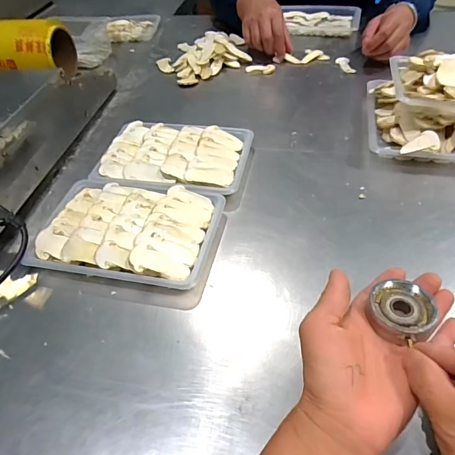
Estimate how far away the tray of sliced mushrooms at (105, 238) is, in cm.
46.3
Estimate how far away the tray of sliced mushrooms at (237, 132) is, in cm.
55.1
